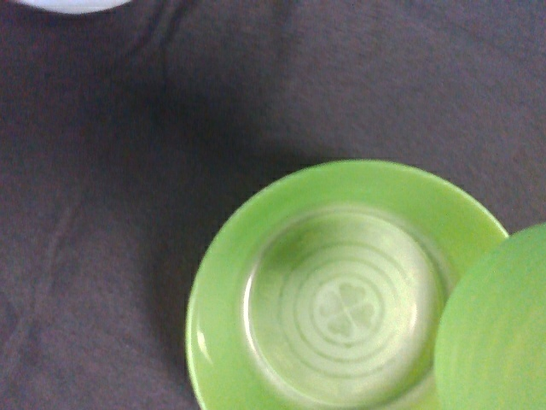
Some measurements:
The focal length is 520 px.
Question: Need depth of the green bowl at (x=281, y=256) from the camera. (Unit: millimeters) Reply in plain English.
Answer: It's 219 mm away.

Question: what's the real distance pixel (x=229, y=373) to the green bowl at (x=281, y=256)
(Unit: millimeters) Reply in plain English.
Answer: It comes to 51 mm.

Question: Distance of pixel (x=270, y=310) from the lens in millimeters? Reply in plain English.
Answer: 219 mm, roughly.

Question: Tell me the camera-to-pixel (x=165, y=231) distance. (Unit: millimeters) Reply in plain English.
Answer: Roughly 224 mm from the viewpoint.

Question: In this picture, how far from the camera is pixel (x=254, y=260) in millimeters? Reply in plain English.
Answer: The camera is 217 mm from pixel (x=254, y=260).

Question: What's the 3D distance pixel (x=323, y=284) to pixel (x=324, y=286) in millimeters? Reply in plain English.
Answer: Roughly 1 mm in a straight line.

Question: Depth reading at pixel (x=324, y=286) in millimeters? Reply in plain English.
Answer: About 219 mm from the camera.

